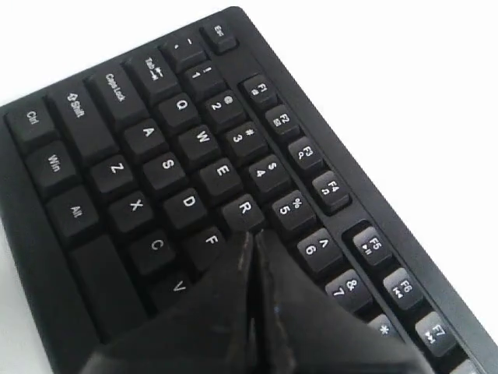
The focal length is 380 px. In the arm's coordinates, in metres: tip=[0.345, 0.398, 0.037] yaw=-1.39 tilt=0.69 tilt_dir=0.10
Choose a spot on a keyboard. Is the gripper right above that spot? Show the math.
Keyboard: at (185, 142)
Where the gripper would land: (245, 284)
Offset right in the picture ~ -0.027 m
Offset up in the picture ~ 0.059 m
Picture right, in the arm's axes = (cos(yaw), sin(yaw)) = (cos(-1.39), sin(-1.39)) = (0.180, -0.984)
Picture up, in the arm's axes = (-sin(yaw), cos(yaw)) = (0.984, 0.180)
Move = offset right * picture right + offset up * picture up = -0.027 * (0.180, -0.984) + 0.059 * (0.984, 0.180) = (0.053, 0.037) m
New position = tip + move = (0.345, 0.398) + (0.053, 0.037) = (0.398, 0.435) m
Distance to move = sqrt(0.053**2 + 0.037**2) = 0.065 m
Lined up (within 0.02 m)? 0.065 >= 0.02, so no
